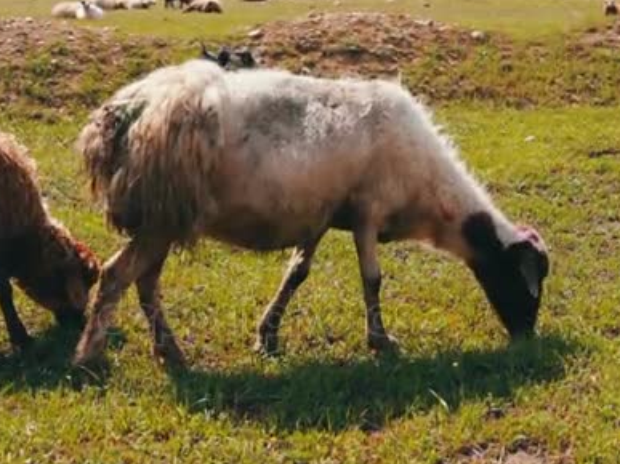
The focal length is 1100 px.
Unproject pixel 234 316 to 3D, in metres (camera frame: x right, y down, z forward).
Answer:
(-0.58, 0.64, 8.43)

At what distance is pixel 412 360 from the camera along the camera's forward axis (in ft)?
24.5

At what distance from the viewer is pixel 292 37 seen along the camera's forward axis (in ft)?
69.5

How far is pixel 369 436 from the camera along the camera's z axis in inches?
247

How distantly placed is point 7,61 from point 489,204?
13.0 m

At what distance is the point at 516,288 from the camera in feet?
26.5

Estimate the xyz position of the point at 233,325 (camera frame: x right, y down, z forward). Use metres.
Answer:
(-0.58, 0.70, 8.23)

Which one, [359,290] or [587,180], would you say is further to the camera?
[587,180]

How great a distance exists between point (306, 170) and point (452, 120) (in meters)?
11.1

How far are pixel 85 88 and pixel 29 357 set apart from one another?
38.3 ft

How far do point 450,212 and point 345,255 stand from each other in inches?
92.6

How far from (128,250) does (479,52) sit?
1527cm

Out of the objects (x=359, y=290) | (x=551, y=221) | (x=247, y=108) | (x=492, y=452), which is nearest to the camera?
(x=492, y=452)

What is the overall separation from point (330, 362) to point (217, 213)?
129 centimetres

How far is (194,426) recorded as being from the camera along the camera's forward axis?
6.26m

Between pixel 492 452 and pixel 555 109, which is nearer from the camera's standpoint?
pixel 492 452

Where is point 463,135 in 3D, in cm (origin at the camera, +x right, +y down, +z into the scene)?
(233, -147, 1685)

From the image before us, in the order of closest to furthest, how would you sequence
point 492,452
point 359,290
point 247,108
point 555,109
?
point 492,452 → point 247,108 → point 359,290 → point 555,109

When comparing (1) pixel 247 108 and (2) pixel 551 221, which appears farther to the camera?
(2) pixel 551 221

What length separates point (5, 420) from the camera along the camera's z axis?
6227mm

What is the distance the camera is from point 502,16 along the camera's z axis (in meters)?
25.9

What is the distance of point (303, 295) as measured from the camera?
897 centimetres

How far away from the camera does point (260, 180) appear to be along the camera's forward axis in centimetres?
725
